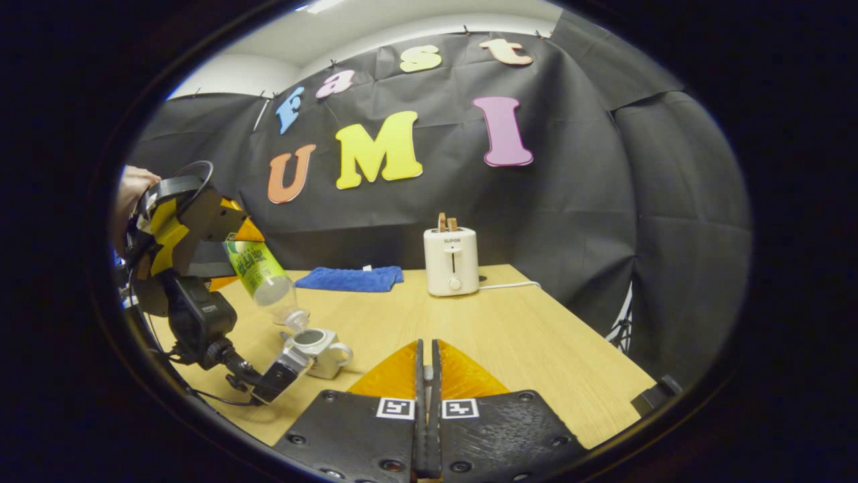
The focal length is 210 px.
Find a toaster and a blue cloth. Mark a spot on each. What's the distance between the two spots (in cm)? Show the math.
Toaster: at (452, 259), depth ≈ 47.0 cm
Blue cloth: at (350, 278), depth ≈ 62.7 cm
Difference across the image ≈ 30.8 cm
Depth difference = 62.7 - 47.0 = 15.7 cm
Straight-line distance = √(difference across the image² + depth difference²) = √(30.8² + 15.7²) = 34.6 cm
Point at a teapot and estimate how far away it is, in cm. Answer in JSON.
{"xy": [320, 349], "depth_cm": 18.8}
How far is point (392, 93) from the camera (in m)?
0.653
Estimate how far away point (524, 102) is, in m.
0.507
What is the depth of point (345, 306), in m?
0.450
